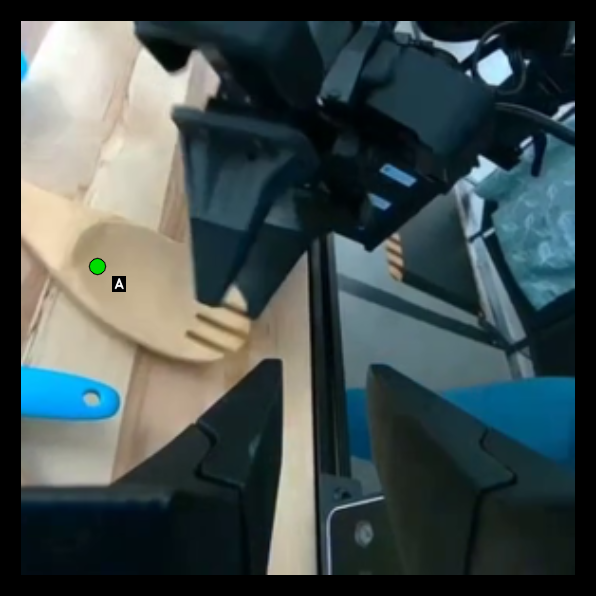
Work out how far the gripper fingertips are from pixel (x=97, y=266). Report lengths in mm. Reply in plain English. Around 160 mm, I'd say.
